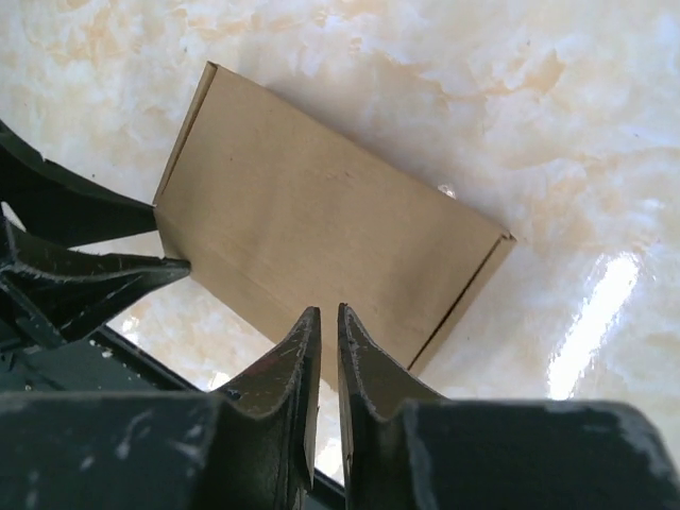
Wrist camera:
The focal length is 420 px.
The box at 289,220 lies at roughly 21.2 cm from the camera.
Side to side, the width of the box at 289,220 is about 11.4 cm.
